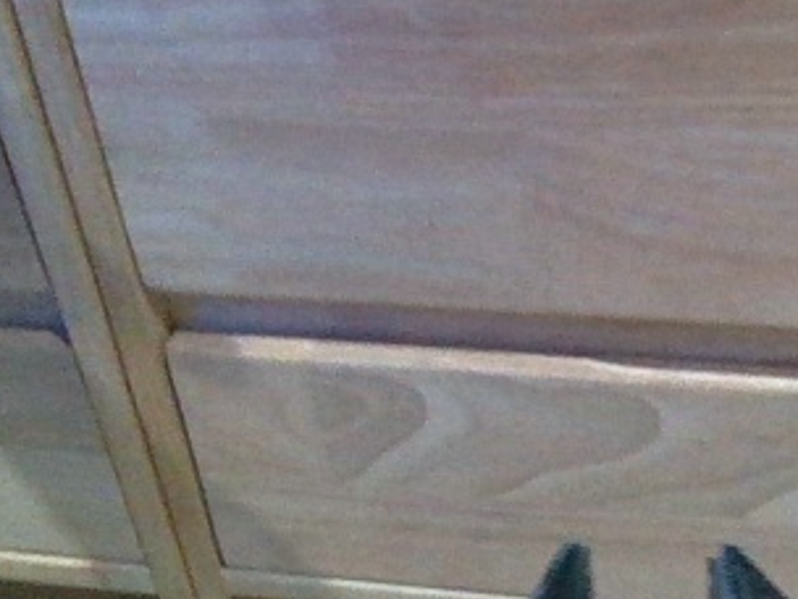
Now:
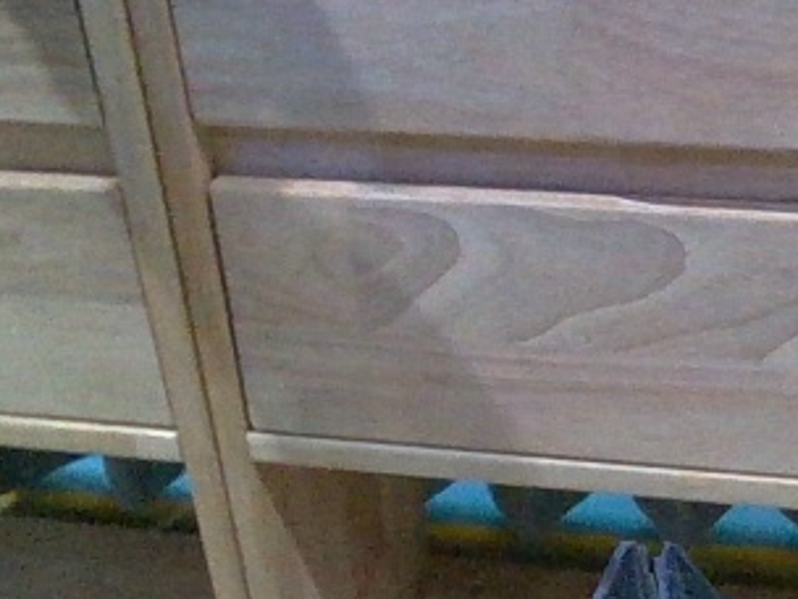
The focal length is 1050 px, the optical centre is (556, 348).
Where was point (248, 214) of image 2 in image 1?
[207, 373]
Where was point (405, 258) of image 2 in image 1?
[372, 417]
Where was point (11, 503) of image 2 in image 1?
hidden
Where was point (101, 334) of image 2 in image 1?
[64, 479]
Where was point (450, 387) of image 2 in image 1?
[423, 534]
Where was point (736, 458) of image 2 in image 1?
out of view
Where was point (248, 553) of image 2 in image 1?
out of view
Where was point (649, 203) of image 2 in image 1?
[622, 371]
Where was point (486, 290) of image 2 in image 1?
[456, 448]
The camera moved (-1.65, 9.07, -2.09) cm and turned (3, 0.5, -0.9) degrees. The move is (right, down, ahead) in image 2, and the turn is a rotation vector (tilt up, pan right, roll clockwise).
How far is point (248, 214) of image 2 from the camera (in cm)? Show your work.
In image 1: (207, 373)
Lens distortion: small
Corrected for the turn = (207, 373) rotated by (-3, -0.5, 0.9) degrees = (195, 423)
Disparity in y = 423 - 214 = 209 px
Pixels from centre = 423 - 348 = 75 px
Depth = (focal length * move down - pixels from centre * move ahead) / disparity = (1050 * 9.07 - 75 * (-2.09)) / 209 = (9523.5 - (-156.75)) / 209 = 9680.25 / 209 = 46.3 cm
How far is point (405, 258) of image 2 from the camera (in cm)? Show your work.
In image 1: (372, 417)
Lens distortion: small
Corrected for the turn = (372, 417) rotated by (-3, -0.5, 0.9) degrees = (360, 470)
Disparity in y = 470 - 258 = 212 px
Pixels from centre = 470 - 348 = 122 px
Depth = (focal length * move down - pixels from centre * move ahead) / disparity = (1050 * 9.07 - 122 * (-2.09)) / 212 = (9523.5 - (-254.98)) / 212 = 9778.48 / 212 = 46.1 cm
